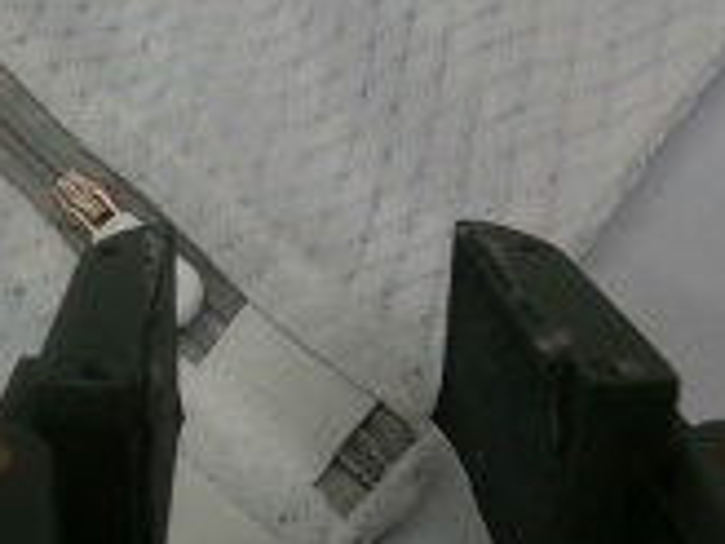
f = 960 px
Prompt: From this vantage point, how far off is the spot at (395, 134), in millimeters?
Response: 150

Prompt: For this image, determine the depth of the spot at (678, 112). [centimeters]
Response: 14.8

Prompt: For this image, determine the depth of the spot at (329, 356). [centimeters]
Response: 13.4

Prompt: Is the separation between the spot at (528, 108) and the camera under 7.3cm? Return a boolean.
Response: false

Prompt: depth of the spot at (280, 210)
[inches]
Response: 5.7

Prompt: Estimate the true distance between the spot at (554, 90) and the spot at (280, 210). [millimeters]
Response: 46

